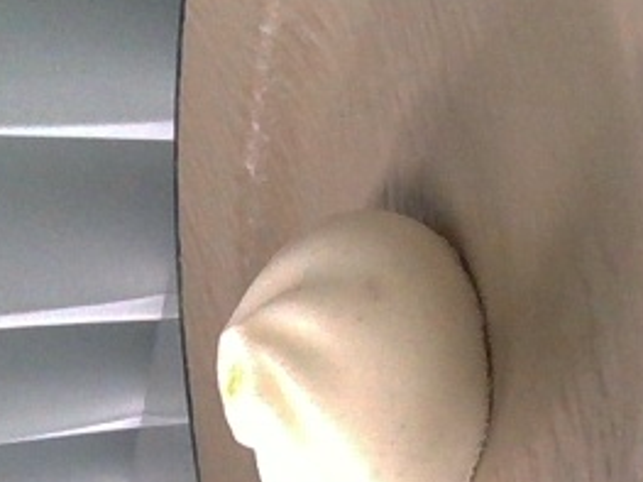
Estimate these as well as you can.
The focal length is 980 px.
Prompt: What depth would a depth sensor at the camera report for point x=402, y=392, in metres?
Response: 0.147

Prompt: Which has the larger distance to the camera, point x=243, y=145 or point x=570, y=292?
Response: point x=243, y=145

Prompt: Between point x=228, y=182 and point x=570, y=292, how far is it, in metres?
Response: 0.141

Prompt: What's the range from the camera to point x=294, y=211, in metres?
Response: 0.236

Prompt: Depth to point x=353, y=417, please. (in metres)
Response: 0.147

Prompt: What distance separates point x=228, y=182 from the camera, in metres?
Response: 0.256

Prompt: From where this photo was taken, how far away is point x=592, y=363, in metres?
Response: 0.121

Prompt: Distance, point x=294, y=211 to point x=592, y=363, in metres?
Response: 0.123

